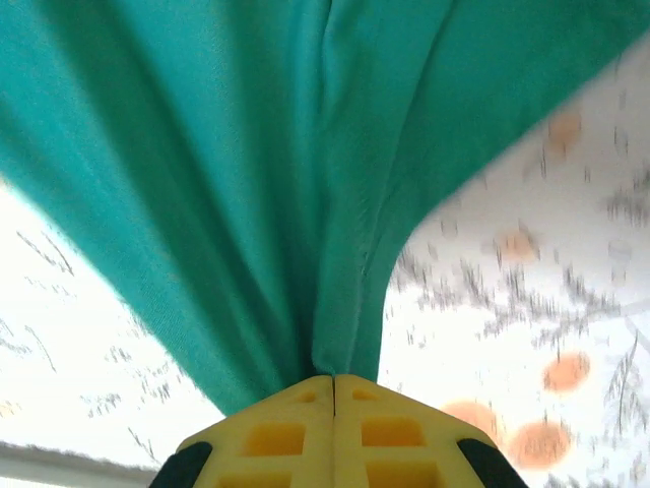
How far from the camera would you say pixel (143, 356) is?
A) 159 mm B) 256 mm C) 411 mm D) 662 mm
A

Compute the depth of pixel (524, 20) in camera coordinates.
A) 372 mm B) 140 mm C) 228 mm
B

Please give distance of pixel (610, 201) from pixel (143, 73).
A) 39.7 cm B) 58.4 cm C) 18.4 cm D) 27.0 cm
C

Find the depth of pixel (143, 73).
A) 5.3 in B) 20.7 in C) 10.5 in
A

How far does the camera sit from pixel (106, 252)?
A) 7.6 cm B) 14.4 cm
B

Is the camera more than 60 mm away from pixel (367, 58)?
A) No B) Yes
B

